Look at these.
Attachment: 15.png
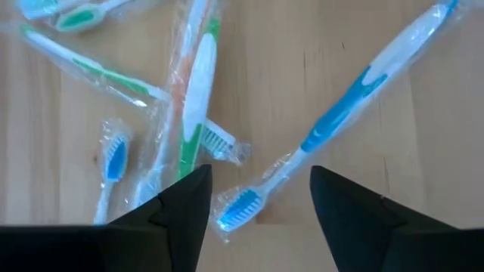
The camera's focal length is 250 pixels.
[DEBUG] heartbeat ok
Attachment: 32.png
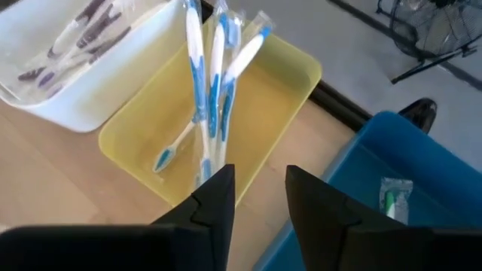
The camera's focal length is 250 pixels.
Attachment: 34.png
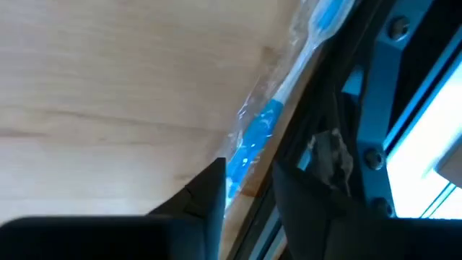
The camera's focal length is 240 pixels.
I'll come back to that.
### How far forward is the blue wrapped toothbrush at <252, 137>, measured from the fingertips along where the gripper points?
Approx. 0.023 m.

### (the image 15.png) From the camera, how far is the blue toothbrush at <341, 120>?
Approx. 0.141 m.

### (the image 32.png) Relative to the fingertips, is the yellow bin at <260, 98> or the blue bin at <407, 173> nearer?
The yellow bin.

